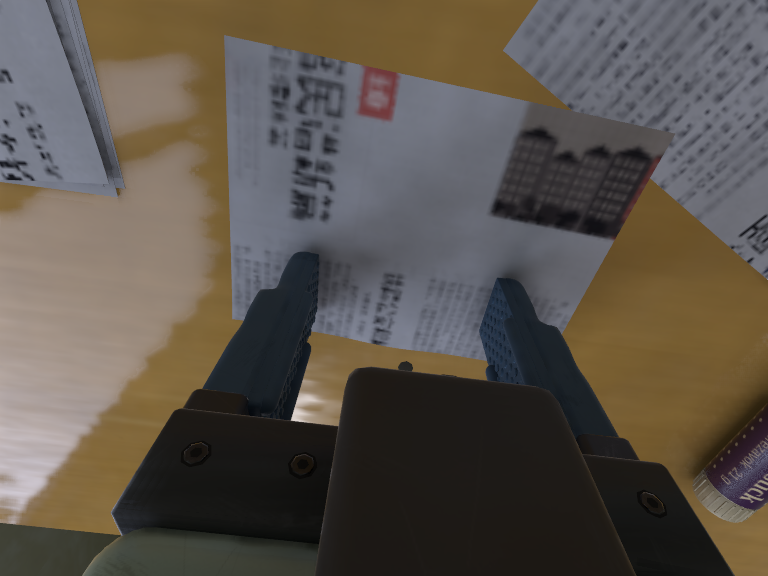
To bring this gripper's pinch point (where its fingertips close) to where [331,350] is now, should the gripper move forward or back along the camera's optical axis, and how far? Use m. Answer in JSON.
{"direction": "forward", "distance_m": 0.019}

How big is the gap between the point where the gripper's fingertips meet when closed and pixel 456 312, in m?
0.03

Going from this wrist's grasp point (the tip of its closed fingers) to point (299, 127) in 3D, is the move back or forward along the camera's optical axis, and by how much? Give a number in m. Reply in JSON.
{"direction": "back", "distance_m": 0.032}

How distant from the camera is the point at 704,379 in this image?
0.585 ft

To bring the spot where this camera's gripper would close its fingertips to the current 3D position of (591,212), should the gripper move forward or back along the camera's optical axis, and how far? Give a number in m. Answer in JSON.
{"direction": "back", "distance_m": 0.021}

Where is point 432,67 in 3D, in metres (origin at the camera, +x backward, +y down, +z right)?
(-0.116, -0.067, 0.015)

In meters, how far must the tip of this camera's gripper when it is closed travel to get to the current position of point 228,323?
0.08

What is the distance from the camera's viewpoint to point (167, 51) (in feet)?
0.38

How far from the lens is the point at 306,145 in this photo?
0.423ft

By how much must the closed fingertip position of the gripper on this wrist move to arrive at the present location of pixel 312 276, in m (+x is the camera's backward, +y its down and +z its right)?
(0.020, -0.007, -0.034)

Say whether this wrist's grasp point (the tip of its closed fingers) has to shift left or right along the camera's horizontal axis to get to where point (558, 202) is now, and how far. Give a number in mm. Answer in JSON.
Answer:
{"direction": "right", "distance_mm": 54}

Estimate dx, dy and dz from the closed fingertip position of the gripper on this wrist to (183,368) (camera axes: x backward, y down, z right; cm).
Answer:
(-2.9, 3.7, -10.6)

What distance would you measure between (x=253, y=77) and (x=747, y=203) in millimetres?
172

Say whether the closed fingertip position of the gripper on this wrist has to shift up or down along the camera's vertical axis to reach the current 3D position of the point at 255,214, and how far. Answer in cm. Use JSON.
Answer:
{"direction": "up", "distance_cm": 3.0}

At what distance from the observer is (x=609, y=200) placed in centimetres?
13.5

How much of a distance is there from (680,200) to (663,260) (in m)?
0.02

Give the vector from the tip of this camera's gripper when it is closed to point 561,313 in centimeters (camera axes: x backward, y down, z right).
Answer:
(-0.3, 0.8, 6.7)

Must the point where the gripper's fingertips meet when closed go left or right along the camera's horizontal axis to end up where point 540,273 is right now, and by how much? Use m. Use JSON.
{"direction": "right", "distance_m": 0.054}

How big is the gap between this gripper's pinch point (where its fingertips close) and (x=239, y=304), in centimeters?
7.1
